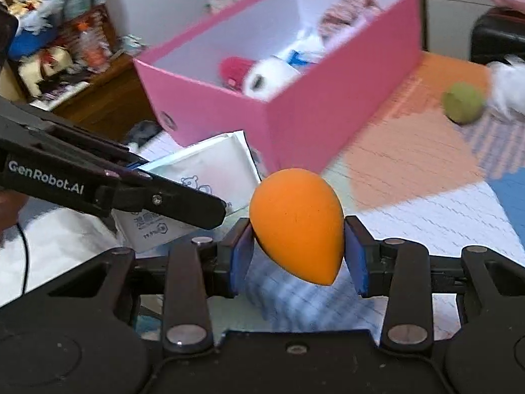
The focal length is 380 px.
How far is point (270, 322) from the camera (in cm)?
26.7
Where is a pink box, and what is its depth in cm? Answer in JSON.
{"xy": [303, 127], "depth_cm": 31.2}
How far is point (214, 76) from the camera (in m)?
0.478
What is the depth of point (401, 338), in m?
0.055
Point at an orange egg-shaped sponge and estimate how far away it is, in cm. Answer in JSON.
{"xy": [295, 209], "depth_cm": 13.5}
